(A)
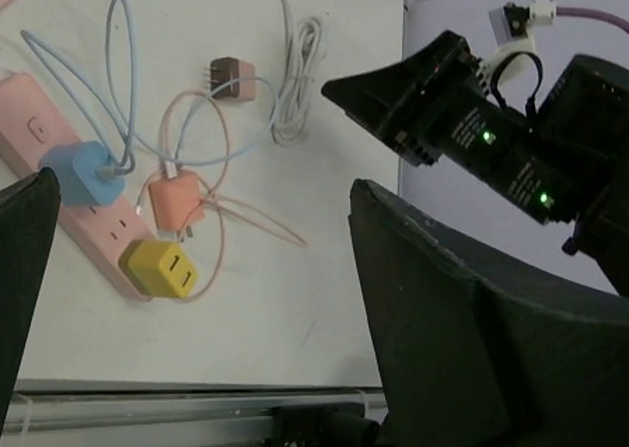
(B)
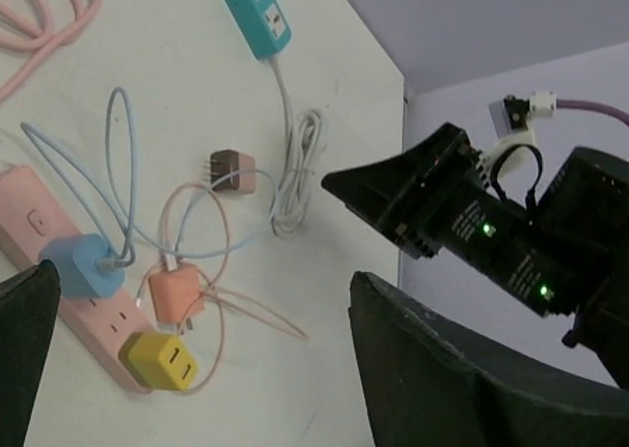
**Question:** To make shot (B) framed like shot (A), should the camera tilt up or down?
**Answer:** down

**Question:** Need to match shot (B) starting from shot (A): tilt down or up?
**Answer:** up

